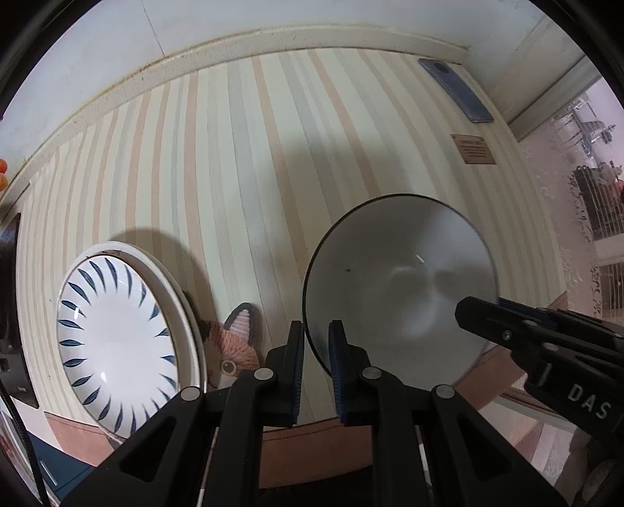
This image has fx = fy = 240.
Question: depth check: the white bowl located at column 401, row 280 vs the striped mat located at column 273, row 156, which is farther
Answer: the striped mat

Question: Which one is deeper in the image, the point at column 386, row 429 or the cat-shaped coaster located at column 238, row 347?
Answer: the cat-shaped coaster located at column 238, row 347

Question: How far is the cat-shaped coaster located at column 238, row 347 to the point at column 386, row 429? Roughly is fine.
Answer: approximately 18 cm

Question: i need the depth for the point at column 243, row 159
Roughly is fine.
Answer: approximately 23 cm

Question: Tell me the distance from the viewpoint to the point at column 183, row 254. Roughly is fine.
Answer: approximately 21 cm

